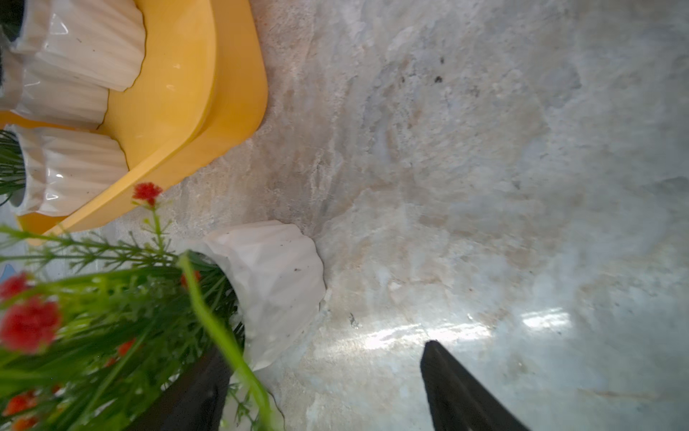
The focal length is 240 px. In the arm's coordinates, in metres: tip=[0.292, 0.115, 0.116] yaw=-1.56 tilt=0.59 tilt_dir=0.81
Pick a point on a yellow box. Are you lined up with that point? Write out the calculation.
Yellow box: pixel (216, 110)
Where the gripper would land: (388, 277)
Offset right in the image ≈ -0.100 m
Offset up in the image ≈ 0.111 m
Image right, in the arm's axes = (cos(yaw), sin(yaw)) = (cos(-1.56), sin(-1.56)) = (0.011, -1.000)
Image up, in the arm's axes = (-sin(yaw), cos(yaw)) = (1.000, 0.011)
Move = offset right × image right + offset up × image up = -0.100 × (0.011, -1.000) + 0.111 × (1.000, 0.011) = (0.110, 0.101) m
Goal = tip + move = (0.292, 0.115) + (0.110, 0.101) = (0.402, 0.216) m
Length of the move = √(0.110² + 0.101²) = 0.149 m
Lined up (within 0.02 m)? 0.149 ≥ 0.02, so no
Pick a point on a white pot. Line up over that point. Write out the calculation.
White pot: pixel (75, 163)
Where the gripper would land: (388, 277)
Offset right in the image ≈ -0.318 m
Offset up in the image ≈ 0.089 m
Image right, in the arm's axes = (cos(yaw), sin(yaw)) = (cos(-1.56), sin(-1.56)) = (0.011, -1.000)
Image up, in the arm's axes = (-sin(yaw), cos(yaw)) = (1.000, 0.011)
Move = offset right × image right + offset up × image up = -0.318 × (0.011, -1.000) + 0.089 × (1.000, 0.011) = (0.086, 0.319) m
Goal = tip + move = (0.292, 0.115) + (0.086, 0.319) = (0.378, 0.434) m
Length of the move = √(0.086² + 0.319²) = 0.330 m
Lined up already (within 0.02 m)? 0.330 ≥ 0.02, so no
